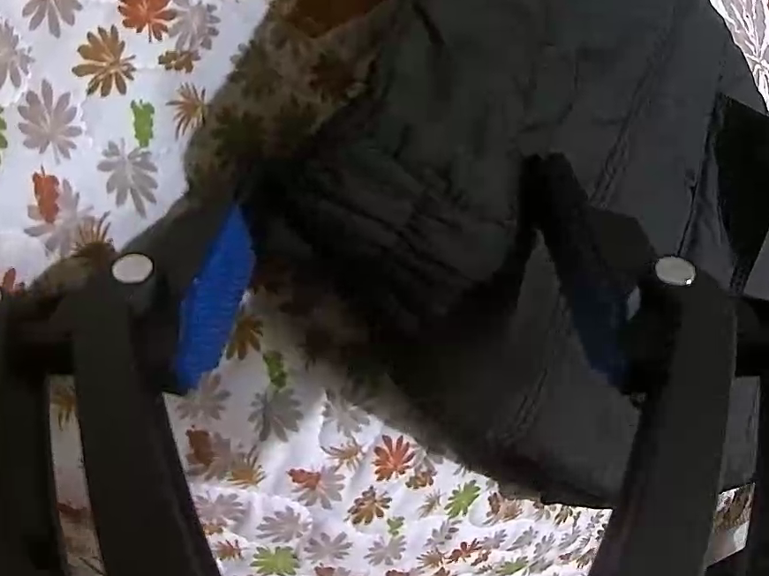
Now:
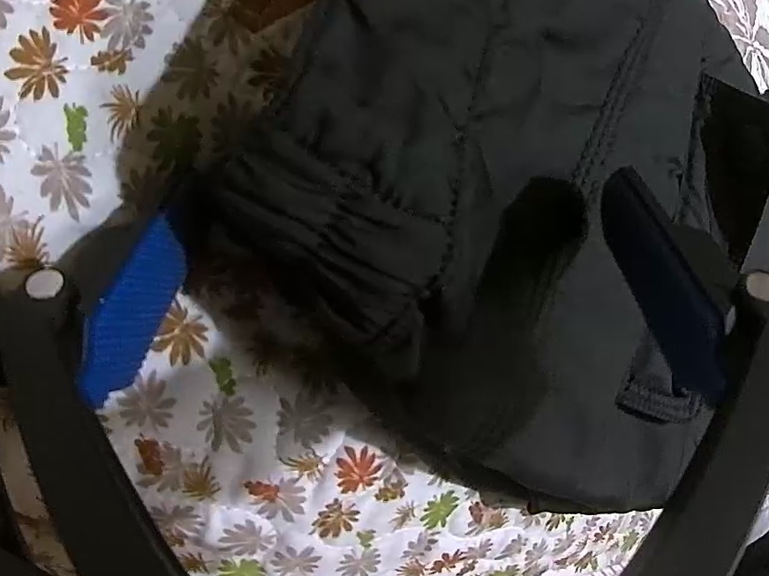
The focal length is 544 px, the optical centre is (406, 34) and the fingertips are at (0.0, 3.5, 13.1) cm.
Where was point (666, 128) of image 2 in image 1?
[682, 142]
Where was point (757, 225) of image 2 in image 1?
[763, 240]
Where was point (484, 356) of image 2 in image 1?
[526, 346]
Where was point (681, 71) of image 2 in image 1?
[697, 88]
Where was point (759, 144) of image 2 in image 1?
out of view
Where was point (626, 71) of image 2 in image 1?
[646, 86]
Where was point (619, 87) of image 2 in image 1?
[639, 102]
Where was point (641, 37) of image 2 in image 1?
[661, 55]
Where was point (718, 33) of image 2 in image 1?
[733, 52]
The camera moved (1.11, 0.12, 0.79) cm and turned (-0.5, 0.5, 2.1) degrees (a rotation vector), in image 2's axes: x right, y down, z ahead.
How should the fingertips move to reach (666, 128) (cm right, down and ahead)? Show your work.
Same point in image 1: (682, 142)
Lens distortion: too large to triangulate
Depth ~ 14.7 cm
Right of the camera ~ 7.7 cm
Down from the camera ~ 2.8 cm
From the fingertips = (right, down, depth) - fingertips = (7.7, 2.8, 14.7) - (0.0, 3.5, 13.1) = (7.7, -0.7, 1.6) cm
Between the fingers? no
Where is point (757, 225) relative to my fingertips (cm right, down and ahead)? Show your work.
Same point in image 1: (763, 240)
Lens distortion: too large to triangulate
Depth ~ 14.8 cm
Right of the camera ~ 11.9 cm
Down from the camera ~ 6.5 cm
From the fingertips = (right, down, depth) - fingertips = (11.9, 6.5, 14.8) - (0.0, 3.5, 13.1) = (11.9, 3.0, 1.7) cm
Between the fingers? no
